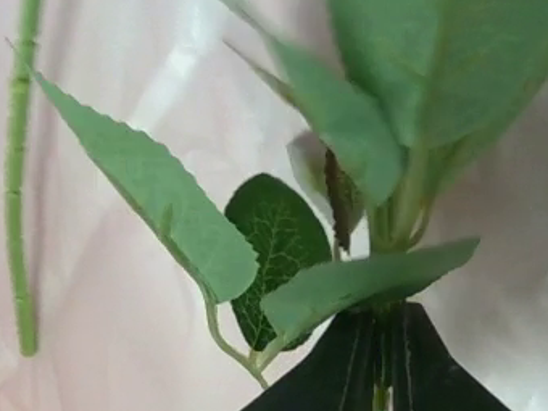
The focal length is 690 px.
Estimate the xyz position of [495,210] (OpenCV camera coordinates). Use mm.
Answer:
(47, 1, 140)

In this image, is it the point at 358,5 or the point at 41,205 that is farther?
the point at 41,205

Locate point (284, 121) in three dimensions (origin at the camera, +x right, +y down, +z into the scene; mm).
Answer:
(3, -20, 168)

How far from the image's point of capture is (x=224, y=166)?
0.186 m

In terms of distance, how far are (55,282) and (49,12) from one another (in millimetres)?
96

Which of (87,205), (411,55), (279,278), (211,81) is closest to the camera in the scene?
(411,55)

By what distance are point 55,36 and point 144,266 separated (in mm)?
72

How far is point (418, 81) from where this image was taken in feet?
0.331

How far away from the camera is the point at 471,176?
142 millimetres

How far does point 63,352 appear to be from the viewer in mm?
272

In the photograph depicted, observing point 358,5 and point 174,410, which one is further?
point 174,410

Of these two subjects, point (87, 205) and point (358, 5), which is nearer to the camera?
point (358, 5)

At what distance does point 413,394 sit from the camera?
8.9cm

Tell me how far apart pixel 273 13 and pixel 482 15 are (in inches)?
2.89

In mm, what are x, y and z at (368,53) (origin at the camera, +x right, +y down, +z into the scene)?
(14, -23, 104)

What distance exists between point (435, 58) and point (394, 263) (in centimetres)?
3.5

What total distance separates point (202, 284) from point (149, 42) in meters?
0.085

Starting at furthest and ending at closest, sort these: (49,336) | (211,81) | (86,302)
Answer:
(49,336) > (86,302) > (211,81)

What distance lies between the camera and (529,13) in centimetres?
9.5

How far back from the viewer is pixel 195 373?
225mm

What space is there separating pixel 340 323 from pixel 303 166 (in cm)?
5.6

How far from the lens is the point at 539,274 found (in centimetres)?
13.9

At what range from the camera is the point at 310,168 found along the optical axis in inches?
6.61
